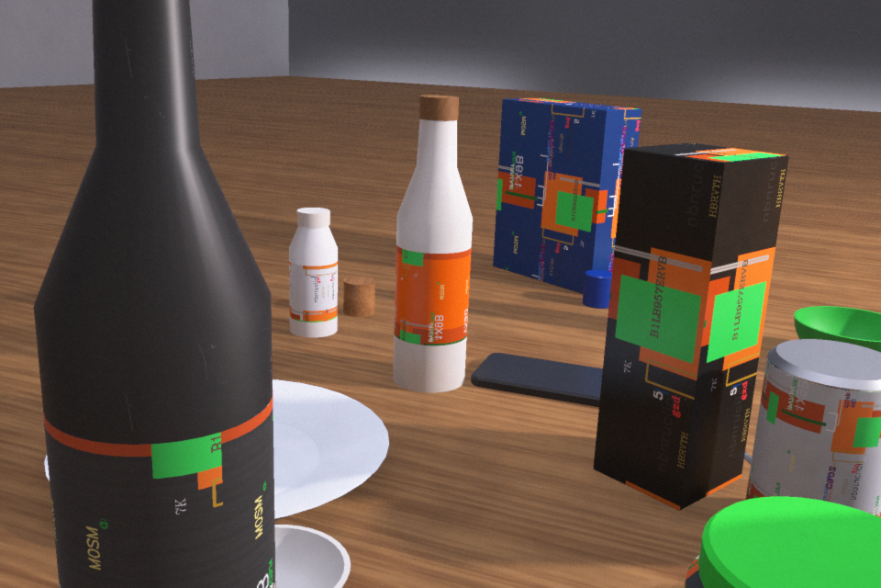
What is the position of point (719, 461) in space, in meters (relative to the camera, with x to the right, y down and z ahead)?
(0.177, 0.107, 0.561)

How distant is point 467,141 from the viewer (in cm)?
247.6

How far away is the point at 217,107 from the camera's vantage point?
3194 mm

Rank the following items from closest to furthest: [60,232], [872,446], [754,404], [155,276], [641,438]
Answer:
[155,276], [872,446], [641,438], [754,404], [60,232]

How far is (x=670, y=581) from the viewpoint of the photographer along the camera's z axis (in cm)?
47.1

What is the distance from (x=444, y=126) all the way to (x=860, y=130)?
3.197 m

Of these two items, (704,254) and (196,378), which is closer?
(196,378)

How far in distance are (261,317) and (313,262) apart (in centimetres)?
52.0

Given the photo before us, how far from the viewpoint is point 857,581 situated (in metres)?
0.274

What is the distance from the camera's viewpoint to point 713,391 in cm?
53.5

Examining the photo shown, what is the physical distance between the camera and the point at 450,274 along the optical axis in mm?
684

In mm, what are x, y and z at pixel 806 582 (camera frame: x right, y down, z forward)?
(113, 89, 272)

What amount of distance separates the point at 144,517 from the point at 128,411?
0.037 meters

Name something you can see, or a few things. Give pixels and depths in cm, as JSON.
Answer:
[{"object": "bottle", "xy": [433, 259], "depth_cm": 67.8}]

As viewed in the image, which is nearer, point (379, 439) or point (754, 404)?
point (379, 439)

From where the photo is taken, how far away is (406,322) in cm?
69.9

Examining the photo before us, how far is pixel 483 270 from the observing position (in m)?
1.091

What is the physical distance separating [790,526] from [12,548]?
397 mm
